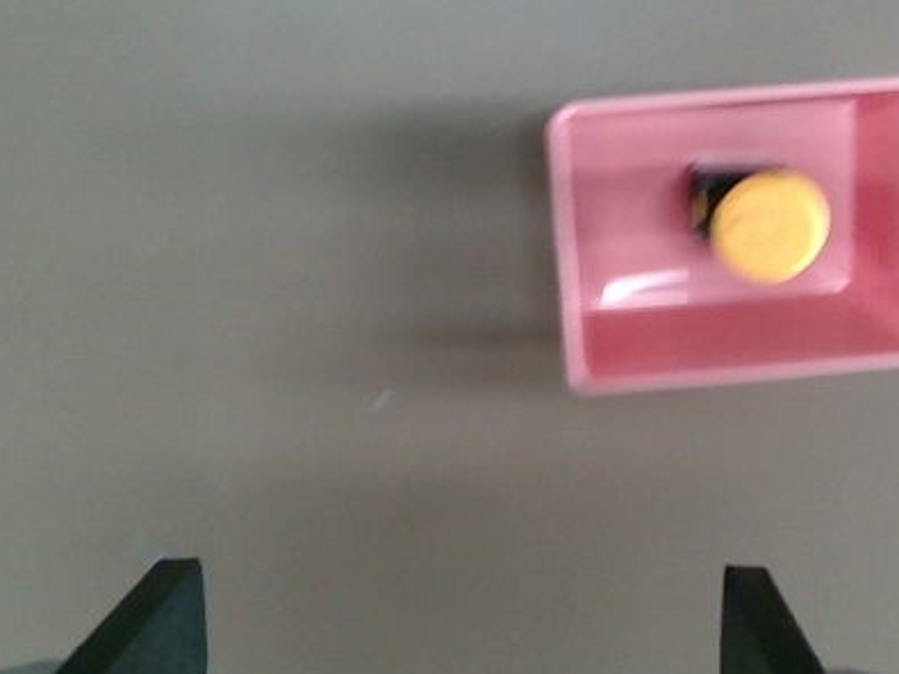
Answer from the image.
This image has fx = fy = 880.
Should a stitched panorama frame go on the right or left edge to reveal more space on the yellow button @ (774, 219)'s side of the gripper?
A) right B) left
A
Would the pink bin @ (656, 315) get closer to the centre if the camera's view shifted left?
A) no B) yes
A
